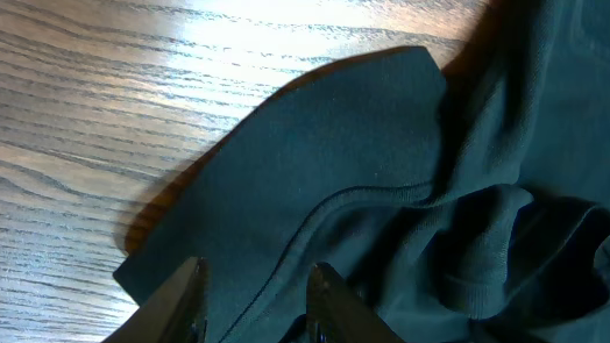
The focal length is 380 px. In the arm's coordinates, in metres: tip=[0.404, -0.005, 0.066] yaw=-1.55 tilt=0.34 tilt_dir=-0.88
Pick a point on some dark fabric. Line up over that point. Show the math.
Dark fabric: at (403, 181)
Spot straight below the gripper: (214, 184)
Error right in the picture ≈ 0.077 m
Error up in the picture ≈ 0.001 m
Picture right, in the arm's axes = (cos(yaw), sin(yaw)) = (cos(-1.55), sin(-1.55)) = (0.021, -1.000)
Picture up, in the arm's axes = (-sin(yaw), cos(yaw)) = (1.000, 0.021)
Move = error right * picture right + error up * picture up = 0.077 * (0.021, -1.000) + 0.001 * (1.000, 0.021) = (0.003, -0.077) m
Goal = tip + move = (0.404, -0.005) + (0.003, -0.077) = (0.407, -0.082) m
Length of the move = sqrt(0.003^2 + (-0.077)^2) = 0.077 m
Lined up to begin with (within 0.02 m)? 0.077 >= 0.02, so no
